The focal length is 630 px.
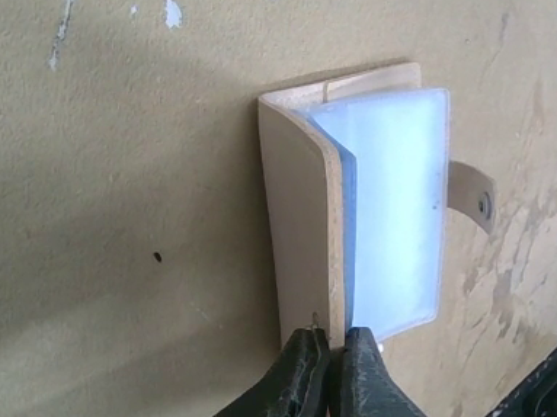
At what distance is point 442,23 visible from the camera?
25.1cm

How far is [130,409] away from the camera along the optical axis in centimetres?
17.7

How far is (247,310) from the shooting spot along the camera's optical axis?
20.2 centimetres

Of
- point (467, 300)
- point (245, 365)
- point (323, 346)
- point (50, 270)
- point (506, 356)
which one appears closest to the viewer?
point (323, 346)

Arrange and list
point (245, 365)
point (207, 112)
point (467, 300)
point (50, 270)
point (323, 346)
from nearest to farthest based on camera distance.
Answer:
point (323, 346), point (50, 270), point (207, 112), point (245, 365), point (467, 300)

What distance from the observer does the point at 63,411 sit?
162 mm

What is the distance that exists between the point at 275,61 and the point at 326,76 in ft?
0.079

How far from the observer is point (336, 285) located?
5.29 inches

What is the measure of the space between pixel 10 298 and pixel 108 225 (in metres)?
0.027

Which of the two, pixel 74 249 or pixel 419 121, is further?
pixel 419 121

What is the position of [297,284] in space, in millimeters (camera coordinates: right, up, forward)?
(6, -21, 172)

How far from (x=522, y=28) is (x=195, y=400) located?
237 millimetres

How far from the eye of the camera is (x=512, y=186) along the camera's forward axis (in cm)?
33.4

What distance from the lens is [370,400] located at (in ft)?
0.307

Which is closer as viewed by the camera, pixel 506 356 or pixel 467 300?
pixel 467 300

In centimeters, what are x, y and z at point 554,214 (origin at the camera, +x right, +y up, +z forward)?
(18.1, -0.4, 38.9)

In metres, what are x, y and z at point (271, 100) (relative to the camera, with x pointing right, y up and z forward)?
(-0.001, 0.031, 0.188)

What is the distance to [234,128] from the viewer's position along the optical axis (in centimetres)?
18.4

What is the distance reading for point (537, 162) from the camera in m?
0.352

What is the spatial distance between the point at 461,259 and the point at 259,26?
173mm

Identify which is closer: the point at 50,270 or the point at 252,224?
the point at 50,270

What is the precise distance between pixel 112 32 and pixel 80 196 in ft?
0.127
